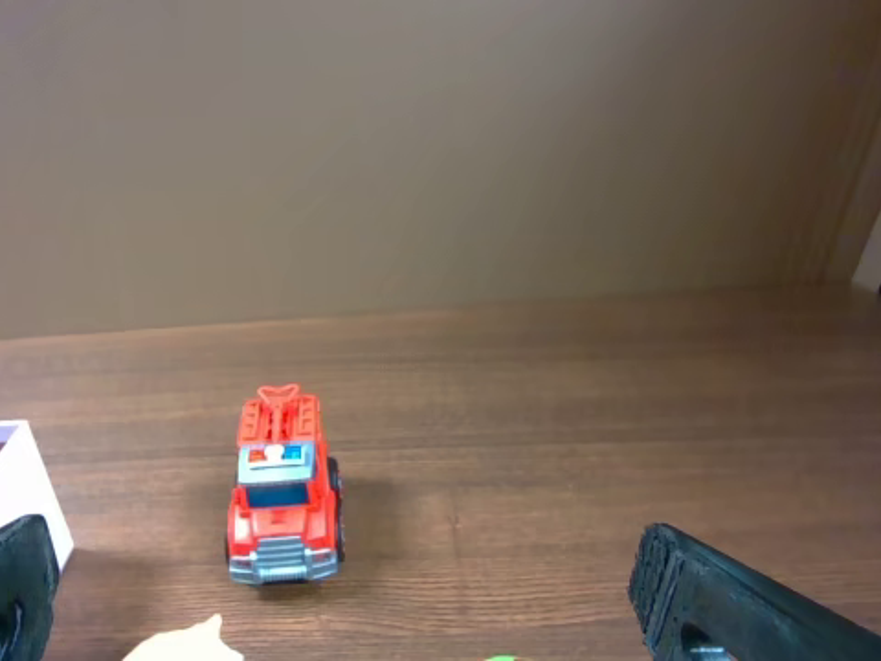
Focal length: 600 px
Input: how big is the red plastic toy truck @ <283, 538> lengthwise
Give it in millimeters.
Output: 110mm
